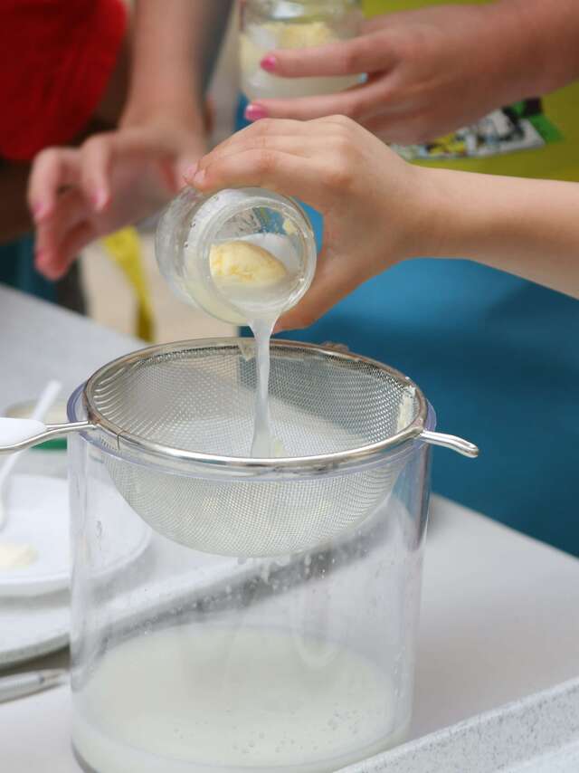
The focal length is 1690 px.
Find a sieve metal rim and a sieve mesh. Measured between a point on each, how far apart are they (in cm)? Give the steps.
Sieve metal rim: pixel (242, 462), depth ≈ 71.8 cm
Sieve mesh: pixel (224, 427), depth ≈ 86.7 cm
Difference in the image plane ≈ 1.7 cm
Depth difference = 86.7 - 71.8 = 14.9 cm
Total distance = sqrt(difference in the image plane^2 + depth difference^2) = sqrt(1.7^2 + 14.9^2) = 15.0 cm
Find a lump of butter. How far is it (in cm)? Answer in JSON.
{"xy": [245, 264], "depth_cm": 79.5}
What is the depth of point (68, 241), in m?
1.283
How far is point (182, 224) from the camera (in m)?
0.804
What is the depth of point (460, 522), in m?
1.005
